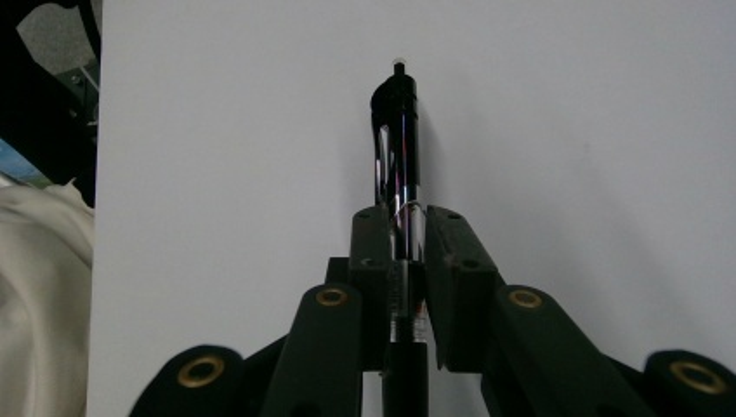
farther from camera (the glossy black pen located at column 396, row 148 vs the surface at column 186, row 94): the surface at column 186, row 94
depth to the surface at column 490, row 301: 0.070 m
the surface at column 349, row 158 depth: 0.158 m
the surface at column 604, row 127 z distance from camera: 0.147 m
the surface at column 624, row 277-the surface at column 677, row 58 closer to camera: the surface at column 624, row 277
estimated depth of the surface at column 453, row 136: 0.155 m
